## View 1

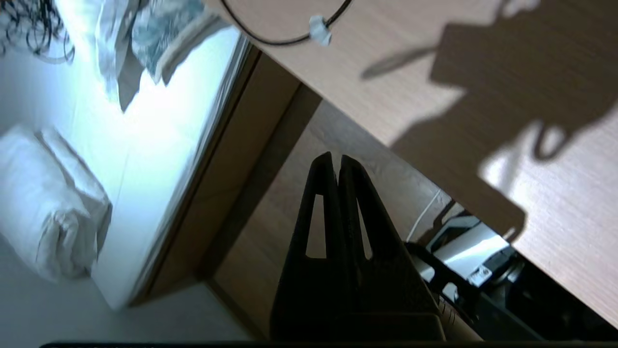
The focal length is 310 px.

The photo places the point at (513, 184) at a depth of 335 mm.
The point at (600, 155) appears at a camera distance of 311 mm.
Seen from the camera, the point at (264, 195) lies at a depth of 1304 mm.
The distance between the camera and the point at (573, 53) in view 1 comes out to 309 mm.
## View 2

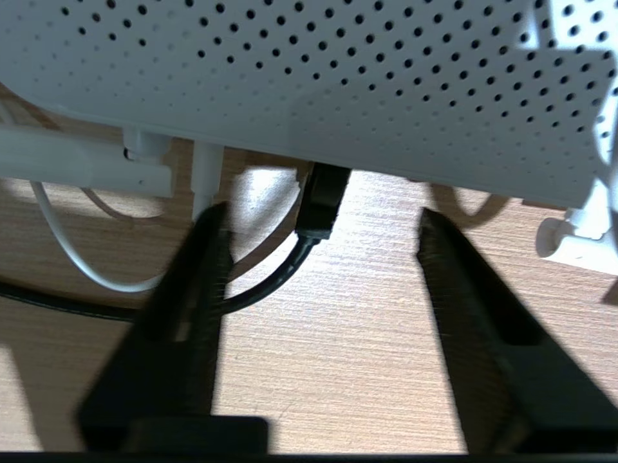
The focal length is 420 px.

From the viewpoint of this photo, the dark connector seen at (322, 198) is 124 mm away.
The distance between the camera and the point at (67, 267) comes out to 159 mm.
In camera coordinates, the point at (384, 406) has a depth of 206 mm.
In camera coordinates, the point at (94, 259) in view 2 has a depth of 157 mm.
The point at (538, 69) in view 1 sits 321 mm from the camera.
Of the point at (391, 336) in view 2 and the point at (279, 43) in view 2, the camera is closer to the point at (279, 43) in view 2.
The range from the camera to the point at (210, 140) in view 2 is 99 mm.
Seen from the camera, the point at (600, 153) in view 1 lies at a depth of 311 mm.
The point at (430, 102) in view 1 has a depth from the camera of 360 mm.
